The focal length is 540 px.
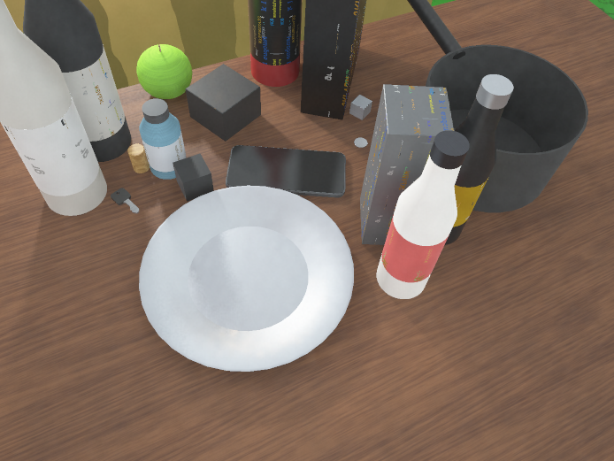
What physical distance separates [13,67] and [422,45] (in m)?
0.63

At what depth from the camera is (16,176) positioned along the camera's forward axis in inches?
28.13

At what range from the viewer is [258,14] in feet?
2.43

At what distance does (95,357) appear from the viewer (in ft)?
1.91

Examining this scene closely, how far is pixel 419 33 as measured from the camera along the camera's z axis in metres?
0.93

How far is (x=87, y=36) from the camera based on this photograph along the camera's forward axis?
596 millimetres

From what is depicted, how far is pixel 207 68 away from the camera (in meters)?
0.85

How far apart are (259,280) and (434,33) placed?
0.41 metres

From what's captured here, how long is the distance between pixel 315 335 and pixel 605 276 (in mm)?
372

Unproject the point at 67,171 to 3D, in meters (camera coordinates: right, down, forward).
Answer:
(-0.273, -0.068, 0.622)

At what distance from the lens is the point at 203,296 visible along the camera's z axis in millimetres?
624

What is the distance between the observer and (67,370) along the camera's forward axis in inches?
22.54

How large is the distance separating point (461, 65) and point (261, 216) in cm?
34.8

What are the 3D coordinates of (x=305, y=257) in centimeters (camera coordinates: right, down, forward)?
(-0.2, 3.2, 65.9)

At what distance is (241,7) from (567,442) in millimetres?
1046

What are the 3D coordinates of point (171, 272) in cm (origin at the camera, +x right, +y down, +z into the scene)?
(-15.8, 4.8, 63.3)

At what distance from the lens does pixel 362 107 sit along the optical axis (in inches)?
30.94

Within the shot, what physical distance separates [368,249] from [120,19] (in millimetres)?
766
